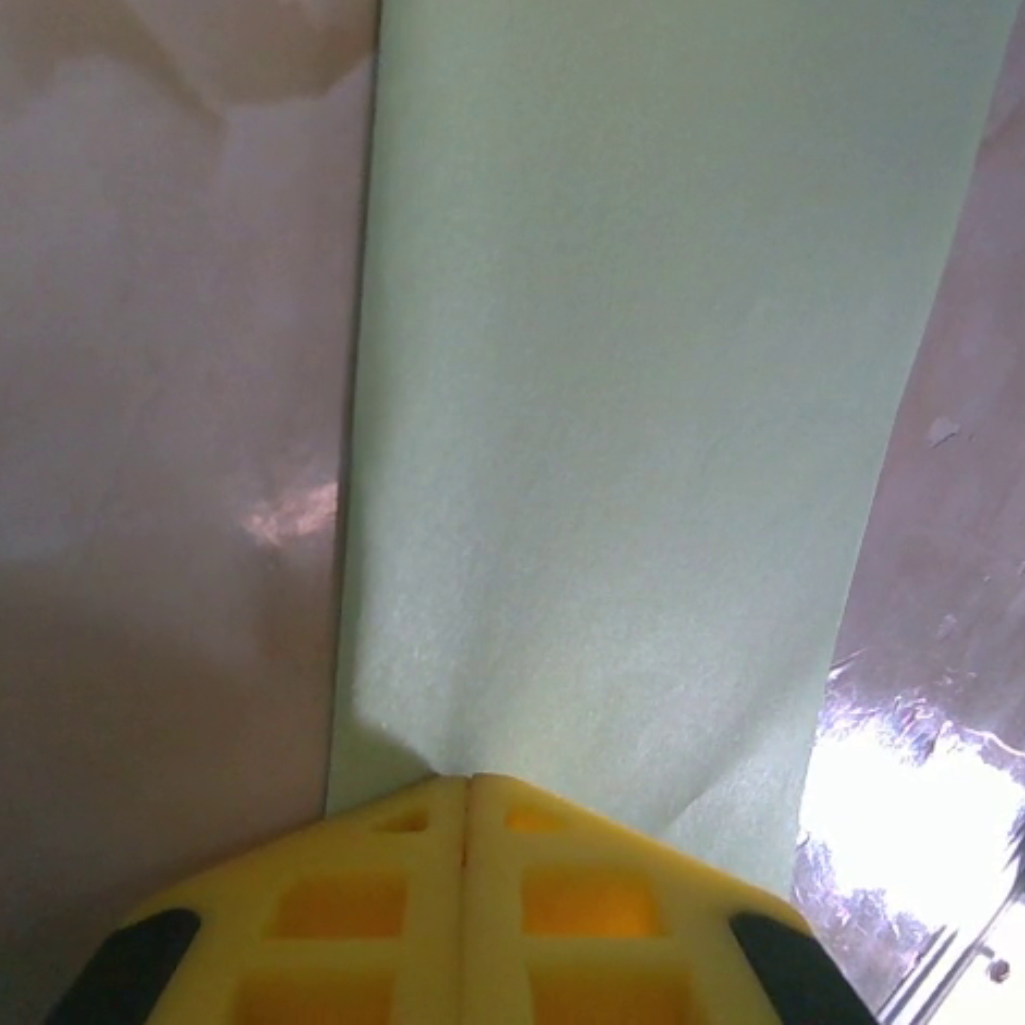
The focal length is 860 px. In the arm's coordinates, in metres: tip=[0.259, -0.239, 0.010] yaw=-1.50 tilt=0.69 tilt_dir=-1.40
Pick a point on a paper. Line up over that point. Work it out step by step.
Paper: at (643, 373)
Going straight down, the gripper lands at: (459, 821)
Offset right in the picture ≈ 0.023 m
Offset up in the picture ≈ 0.047 m
Picture right, in the arm's axes = (cos(yaw), sin(yaw)) = (cos(-1.50), sin(-1.50)) = (0.071, -0.997)
Picture up, in the arm's axes = (-sin(yaw), cos(yaw)) = (0.997, 0.071)
Move = offset right × picture right + offset up × picture up = 0.023 × (0.071, -0.997) + 0.047 × (0.997, 0.071) = (0.048, -0.020) m
New position = tip + move = (0.259, -0.239) + (0.048, -0.020) = (0.307, -0.259) m
Length of the move = √(0.048² + (-0.020)²) = 0.052 m
Lined up to begin with (within 0.02 m)? 0.052 ≥ 0.02, so no
